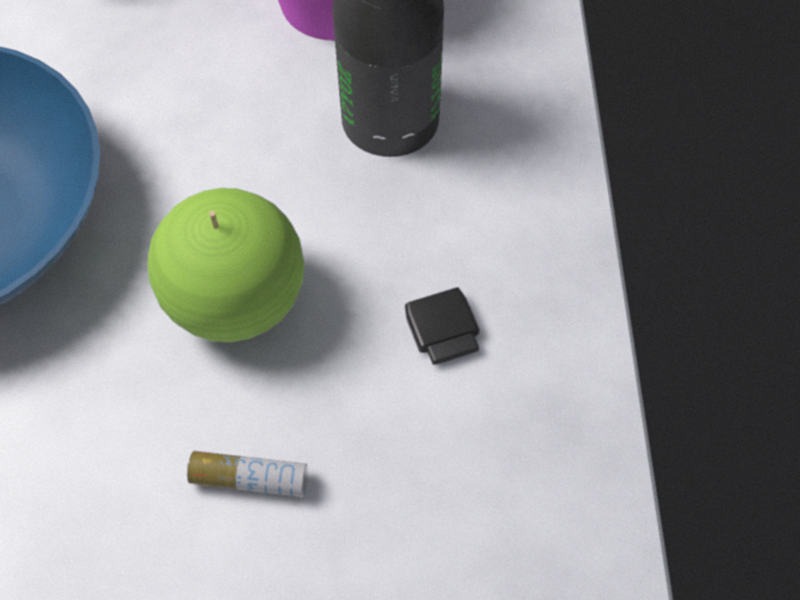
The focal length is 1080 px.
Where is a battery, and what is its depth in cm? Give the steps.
Position in the image: (247, 473)
Endpoints: (187, 466), (306, 480)
Apparent size = √((306 - 187)² + (480 - 466)²) = 120 px
Actual size ≈ 5.1 cm
Distance from the camera = focal length · actual size / apparent size = 1080 · 5.1 / 120 = 45.9 cm
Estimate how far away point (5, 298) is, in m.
0.473
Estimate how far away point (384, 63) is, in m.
0.490
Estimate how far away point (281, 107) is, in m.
0.569
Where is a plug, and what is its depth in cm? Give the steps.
Position in the image: (443, 325)
Endpoints: (433, 294), (454, 358)
Apparent size = √((454 - 433)² + (358 - 294)²) = 67 px
Actual size ≈ 3.3 cm
Distance from the camera = focal length · actual size / apparent size = 1080 · 3.3 / 67 = 53.2 cm
